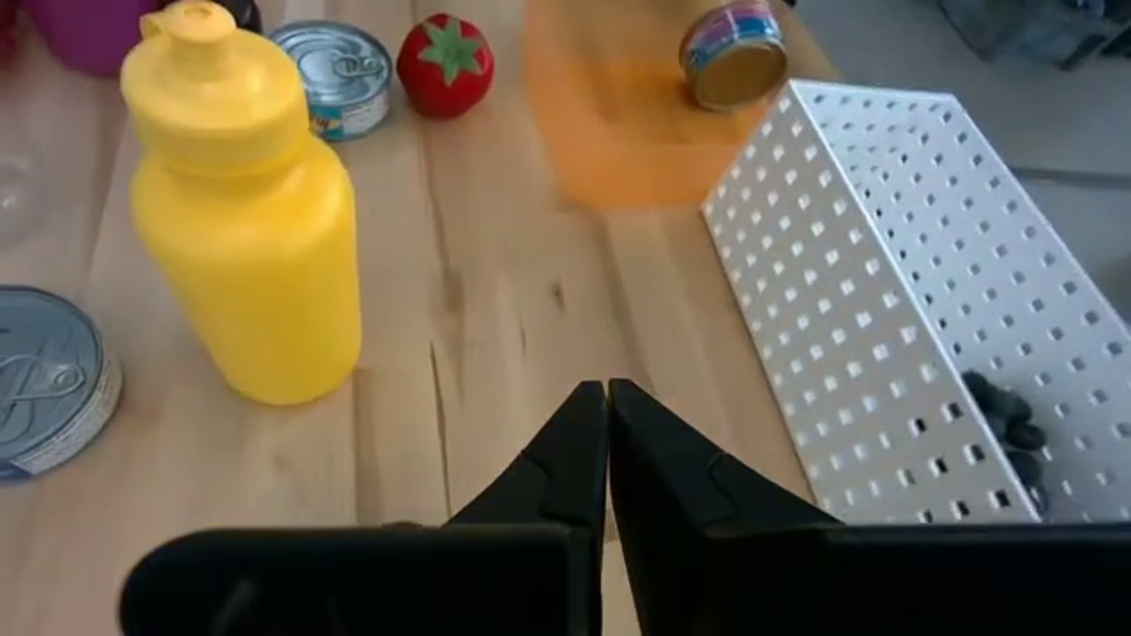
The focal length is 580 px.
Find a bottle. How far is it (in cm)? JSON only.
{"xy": [241, 195], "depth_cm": 18.5}
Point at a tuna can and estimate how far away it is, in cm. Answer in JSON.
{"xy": [732, 52], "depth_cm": 46.1}
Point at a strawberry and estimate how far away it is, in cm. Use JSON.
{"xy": [446, 59], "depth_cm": 38.3}
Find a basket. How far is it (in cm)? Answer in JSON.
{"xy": [877, 299], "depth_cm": 29.4}
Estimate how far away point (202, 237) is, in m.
0.191
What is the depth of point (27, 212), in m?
0.312
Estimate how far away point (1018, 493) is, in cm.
23.3
